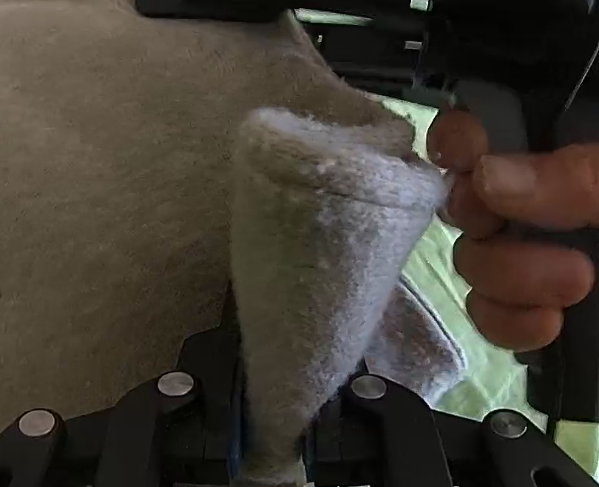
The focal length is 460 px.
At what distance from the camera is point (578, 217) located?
0.098m

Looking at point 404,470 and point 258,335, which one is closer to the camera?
point 404,470

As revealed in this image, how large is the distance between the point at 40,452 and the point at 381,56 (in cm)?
15.5

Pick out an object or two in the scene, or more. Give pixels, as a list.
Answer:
- small beige fleece garment [23,164]

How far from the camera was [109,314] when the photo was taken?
0.379 feet

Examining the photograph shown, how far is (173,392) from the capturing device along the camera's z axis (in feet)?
0.246

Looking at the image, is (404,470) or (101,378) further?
(101,378)

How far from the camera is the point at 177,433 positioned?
7.1 centimetres

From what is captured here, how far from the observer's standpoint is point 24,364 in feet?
0.344

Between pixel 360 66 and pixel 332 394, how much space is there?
0.401 ft

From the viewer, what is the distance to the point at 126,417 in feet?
0.222

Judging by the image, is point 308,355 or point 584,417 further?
point 584,417

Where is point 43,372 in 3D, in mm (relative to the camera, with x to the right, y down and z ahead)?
(-68, 37, 106)

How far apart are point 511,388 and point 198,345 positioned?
20.4 centimetres

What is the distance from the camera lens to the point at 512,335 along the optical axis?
0.112 meters

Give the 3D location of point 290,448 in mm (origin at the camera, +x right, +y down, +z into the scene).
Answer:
(-1, 38, 78)

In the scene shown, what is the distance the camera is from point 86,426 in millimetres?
70

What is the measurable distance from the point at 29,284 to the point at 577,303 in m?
0.146
